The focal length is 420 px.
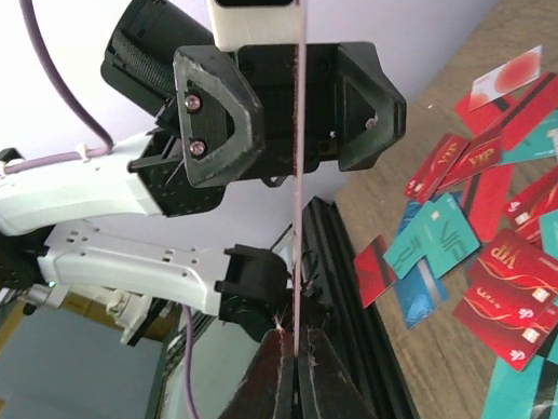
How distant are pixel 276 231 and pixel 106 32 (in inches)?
17.42

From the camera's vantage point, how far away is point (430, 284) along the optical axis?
0.41 m

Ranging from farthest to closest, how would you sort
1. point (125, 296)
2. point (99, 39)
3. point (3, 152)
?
1. point (125, 296)
2. point (99, 39)
3. point (3, 152)

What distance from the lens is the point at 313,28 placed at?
25.24 inches

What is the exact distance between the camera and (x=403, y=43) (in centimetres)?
65.5

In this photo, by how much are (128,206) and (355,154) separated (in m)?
0.24

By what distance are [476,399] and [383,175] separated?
0.35 metres

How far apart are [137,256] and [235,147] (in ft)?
1.05

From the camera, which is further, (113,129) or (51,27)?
(113,129)

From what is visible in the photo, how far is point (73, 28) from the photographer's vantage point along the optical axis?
0.60m

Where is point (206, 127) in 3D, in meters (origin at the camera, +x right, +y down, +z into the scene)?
(-0.034, -0.039, 0.201)

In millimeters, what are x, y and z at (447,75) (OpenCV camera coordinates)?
(242, -193, 592)

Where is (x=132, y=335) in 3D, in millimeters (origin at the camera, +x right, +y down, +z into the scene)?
(-481, 412, 1394)

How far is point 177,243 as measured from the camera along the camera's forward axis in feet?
2.69

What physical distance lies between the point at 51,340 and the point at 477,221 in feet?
12.49

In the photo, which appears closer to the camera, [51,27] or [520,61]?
[520,61]

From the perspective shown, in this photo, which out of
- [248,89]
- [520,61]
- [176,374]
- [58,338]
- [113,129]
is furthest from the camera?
[58,338]

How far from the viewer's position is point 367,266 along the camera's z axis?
0.52 metres

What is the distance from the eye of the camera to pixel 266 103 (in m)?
0.22

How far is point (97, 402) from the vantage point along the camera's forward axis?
128.24 inches

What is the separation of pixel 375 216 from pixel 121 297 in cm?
109.6

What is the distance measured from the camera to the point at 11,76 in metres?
0.64
